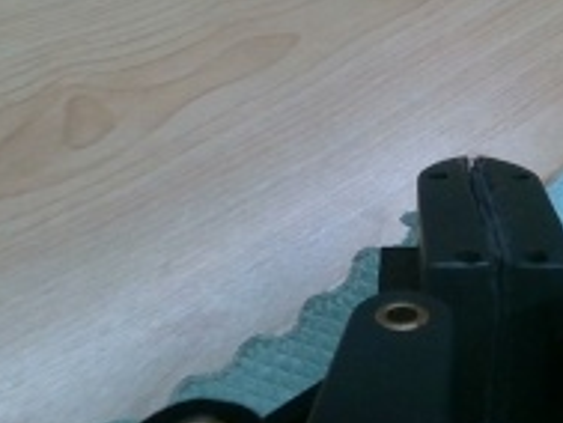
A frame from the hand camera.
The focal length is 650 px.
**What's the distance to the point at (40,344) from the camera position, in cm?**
14.1 centimeters

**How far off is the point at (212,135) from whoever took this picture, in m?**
0.164 meters

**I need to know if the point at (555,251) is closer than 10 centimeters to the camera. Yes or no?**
yes

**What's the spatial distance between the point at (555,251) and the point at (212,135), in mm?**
102 millimeters

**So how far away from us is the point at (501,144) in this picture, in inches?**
6.5 inches

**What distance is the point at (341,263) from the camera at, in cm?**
14.9 centimeters

